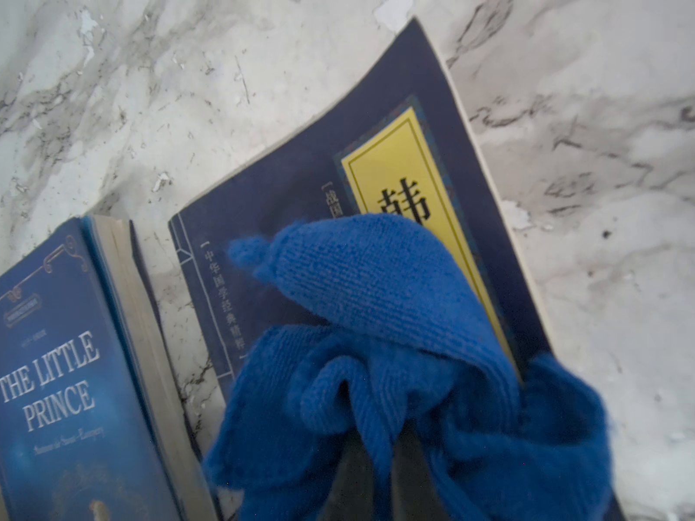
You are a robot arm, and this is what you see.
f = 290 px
What's the camera's distance to point (491,30) (meters)? Just the number.
Answer:
0.093
Now determine: point (610,58) or point (125,378), which is farther from the camera?
Answer:
point (125,378)
If I'm looking through this camera, how far away is the navy book near (271,194) (meters)? Just the number.
Answer:
0.114
Compared with point (242,290), is point (36,65) closer to the camera? (yes/no)
Answer:
no
Tell me the distance from the viewpoint to point (251,310). Report lengths in meters. Just the number.
Answer:
0.123
